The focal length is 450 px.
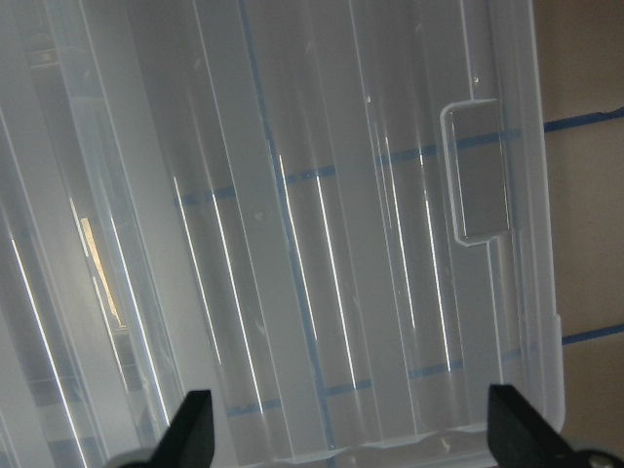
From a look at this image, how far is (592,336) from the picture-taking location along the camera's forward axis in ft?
1.687

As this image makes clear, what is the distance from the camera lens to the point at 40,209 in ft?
1.452

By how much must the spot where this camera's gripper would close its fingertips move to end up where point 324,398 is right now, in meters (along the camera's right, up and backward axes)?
(0.000, -0.126, -0.346)

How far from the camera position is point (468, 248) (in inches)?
19.01

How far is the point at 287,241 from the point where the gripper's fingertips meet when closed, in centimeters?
31.4

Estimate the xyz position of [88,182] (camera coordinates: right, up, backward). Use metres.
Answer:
(-0.220, 0.050, -0.441)

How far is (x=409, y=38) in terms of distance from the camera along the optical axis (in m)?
0.436

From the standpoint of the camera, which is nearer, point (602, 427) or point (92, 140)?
point (92, 140)

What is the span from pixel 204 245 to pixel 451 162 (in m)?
0.266

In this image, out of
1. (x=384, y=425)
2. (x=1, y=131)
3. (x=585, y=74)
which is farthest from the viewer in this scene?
(x=384, y=425)

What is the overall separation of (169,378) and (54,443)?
14.8 cm

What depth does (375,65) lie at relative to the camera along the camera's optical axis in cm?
43.9

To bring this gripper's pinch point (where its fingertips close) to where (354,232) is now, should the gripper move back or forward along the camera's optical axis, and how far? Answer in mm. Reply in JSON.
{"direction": "forward", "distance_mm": 311}

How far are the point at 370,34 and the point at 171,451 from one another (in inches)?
16.29

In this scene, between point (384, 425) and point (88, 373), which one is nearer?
point (88, 373)

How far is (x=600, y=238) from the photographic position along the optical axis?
1.609ft

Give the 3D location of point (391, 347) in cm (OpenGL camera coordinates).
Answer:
(8.5, -12.5, -50.0)

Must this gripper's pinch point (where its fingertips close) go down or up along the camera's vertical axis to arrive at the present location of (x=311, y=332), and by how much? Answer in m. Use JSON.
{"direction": "down", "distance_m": 0.049}

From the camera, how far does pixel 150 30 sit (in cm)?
41.8

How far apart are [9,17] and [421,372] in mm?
540

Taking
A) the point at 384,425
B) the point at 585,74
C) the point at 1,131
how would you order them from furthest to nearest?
the point at 384,425 → the point at 585,74 → the point at 1,131

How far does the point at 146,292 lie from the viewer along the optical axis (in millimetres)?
468

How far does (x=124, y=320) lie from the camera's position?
0.471 metres

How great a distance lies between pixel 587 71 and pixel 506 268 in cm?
21.5

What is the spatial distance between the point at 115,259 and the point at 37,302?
0.092 metres

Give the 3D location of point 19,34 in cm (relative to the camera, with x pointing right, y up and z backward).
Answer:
(-26.9, 18.2, -40.9)

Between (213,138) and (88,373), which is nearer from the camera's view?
(213,138)
